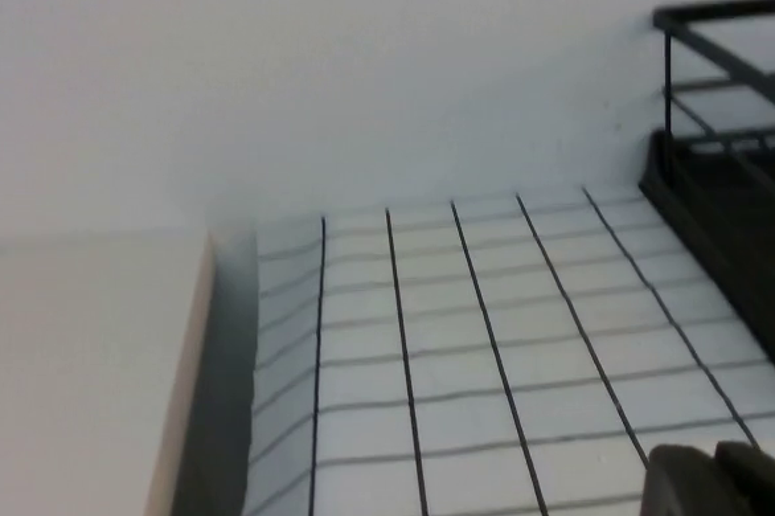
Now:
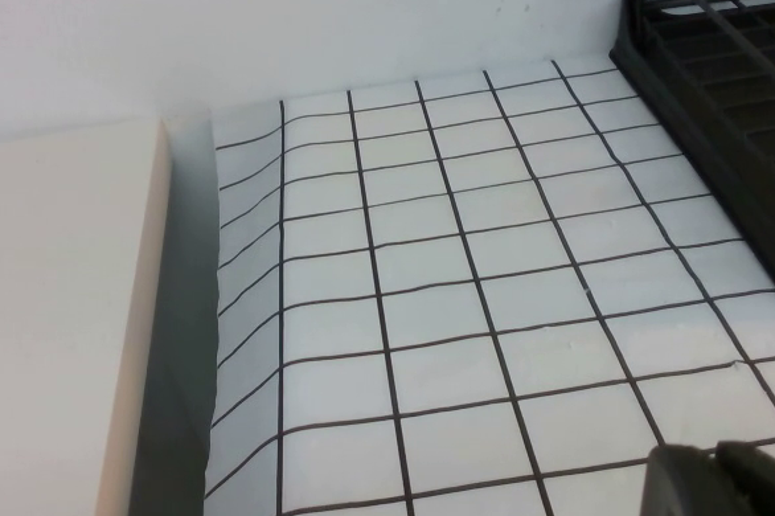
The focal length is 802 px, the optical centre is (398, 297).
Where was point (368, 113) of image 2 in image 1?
[405, 230]
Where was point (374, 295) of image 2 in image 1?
[407, 401]
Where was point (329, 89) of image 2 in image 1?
[369, 207]
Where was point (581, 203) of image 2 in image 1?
[611, 321]
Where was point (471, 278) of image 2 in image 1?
[502, 388]
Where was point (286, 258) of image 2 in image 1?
[322, 363]
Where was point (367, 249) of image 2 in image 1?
[400, 357]
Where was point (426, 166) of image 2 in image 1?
[460, 281]
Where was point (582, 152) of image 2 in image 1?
[612, 274]
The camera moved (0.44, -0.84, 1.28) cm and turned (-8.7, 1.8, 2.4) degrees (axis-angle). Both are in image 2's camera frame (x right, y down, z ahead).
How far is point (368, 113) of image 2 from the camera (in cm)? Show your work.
Match in image 1: (405, 230)
Lens distortion: small
Without the rotation = (405, 230) rotated by (8.7, -1.8, -2.4) degrees = (374, 105)
Shift in y = 105 - 113 = -8 px, too small to triangulate
Depth by eye: about 55.8 cm
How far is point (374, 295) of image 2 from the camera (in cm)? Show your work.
Match in image 1: (407, 401)
Lens distortion: small
Without the rotation = (407, 401) rotated by (8.7, -1.8, -2.4) degrees = (384, 279)
Shift in y = 279 - 295 = -16 px
Pixels from centre = 279 - 297 = -18 px
Depth = (focal length * move down - pixels from centre * move ahead) / shift = (802 * (-0.84) - (-18) * 1.28) / (-16) = (-673.68 - (-23.04)) / (-16) = -650.64 / (-16) = 40.7 cm
